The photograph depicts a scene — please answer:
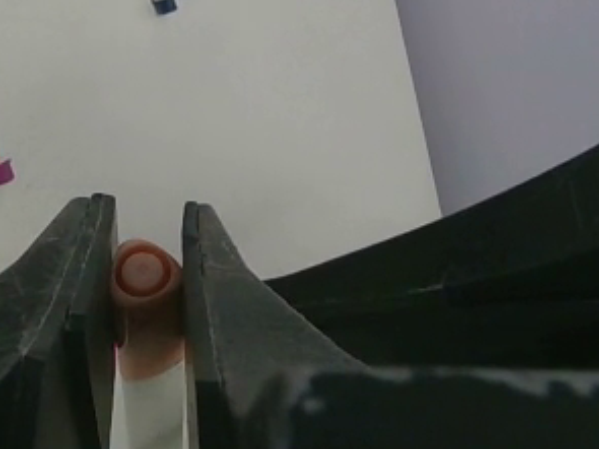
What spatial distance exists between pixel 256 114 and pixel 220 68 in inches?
1.69

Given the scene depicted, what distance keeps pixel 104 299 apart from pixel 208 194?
0.288 m

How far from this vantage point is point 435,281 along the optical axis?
0.173 meters

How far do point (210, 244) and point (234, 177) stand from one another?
0.311 m

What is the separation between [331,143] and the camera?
54.3cm

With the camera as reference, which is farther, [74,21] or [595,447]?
[74,21]

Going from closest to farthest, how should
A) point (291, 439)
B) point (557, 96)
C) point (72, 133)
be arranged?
point (291, 439) < point (72, 133) < point (557, 96)

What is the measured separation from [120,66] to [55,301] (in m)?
0.272

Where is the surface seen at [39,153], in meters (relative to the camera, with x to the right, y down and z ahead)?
(-0.100, -0.027, 0.296)

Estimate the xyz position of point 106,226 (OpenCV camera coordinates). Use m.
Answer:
(-0.031, 0.000, 0.124)

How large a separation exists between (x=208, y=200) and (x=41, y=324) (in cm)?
31.6

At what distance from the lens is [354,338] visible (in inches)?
7.20

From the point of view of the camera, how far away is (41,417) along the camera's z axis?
0.221ft

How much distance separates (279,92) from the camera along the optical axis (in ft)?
1.581

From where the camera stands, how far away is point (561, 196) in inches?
6.62

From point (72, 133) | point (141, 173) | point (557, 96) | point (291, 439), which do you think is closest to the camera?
point (291, 439)

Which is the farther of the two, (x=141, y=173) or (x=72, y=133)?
(x=141, y=173)

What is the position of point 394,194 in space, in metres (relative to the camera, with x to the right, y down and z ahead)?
(0.072, -0.025, 0.642)

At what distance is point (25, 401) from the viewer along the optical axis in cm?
6.2

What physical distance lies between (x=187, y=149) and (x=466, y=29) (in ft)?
1.401

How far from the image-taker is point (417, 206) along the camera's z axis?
0.683m

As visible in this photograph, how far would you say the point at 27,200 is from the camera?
0.288 metres

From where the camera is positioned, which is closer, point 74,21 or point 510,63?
point 74,21
